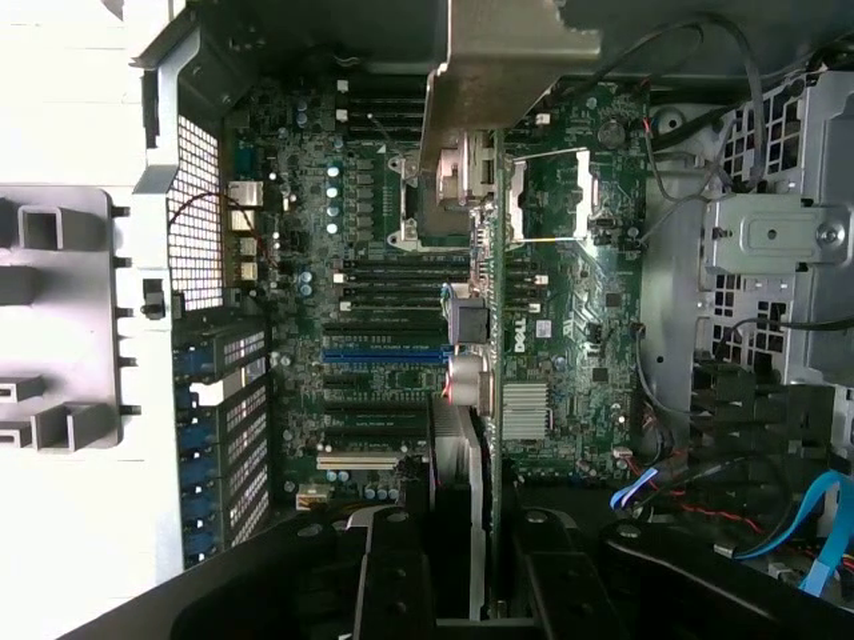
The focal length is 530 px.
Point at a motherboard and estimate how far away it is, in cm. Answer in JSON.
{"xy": [351, 292], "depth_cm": 39.5}
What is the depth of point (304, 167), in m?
0.390
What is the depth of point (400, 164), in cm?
39.0
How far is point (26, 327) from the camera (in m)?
0.413
